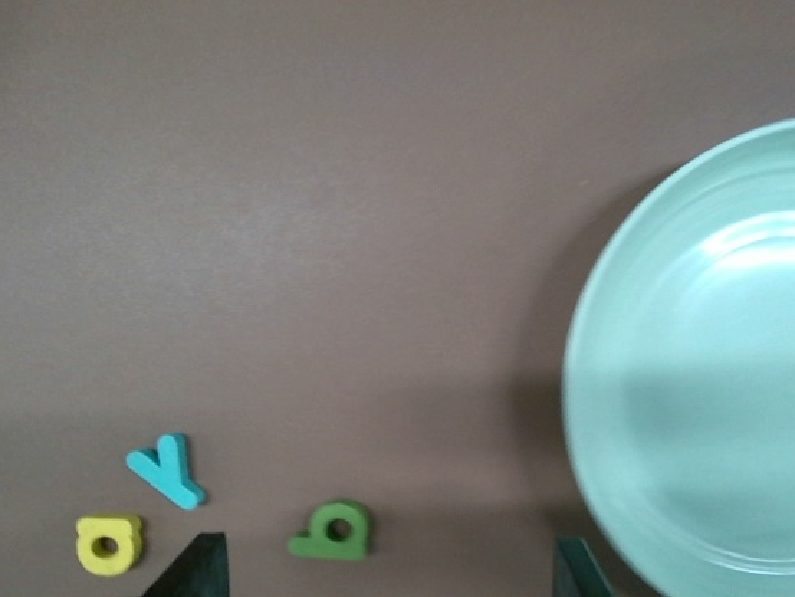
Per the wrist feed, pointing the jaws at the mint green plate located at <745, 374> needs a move up.
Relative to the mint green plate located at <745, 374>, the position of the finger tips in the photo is lower.
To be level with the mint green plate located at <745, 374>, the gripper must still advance 2.6 in.
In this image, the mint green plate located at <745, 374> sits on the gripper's right.
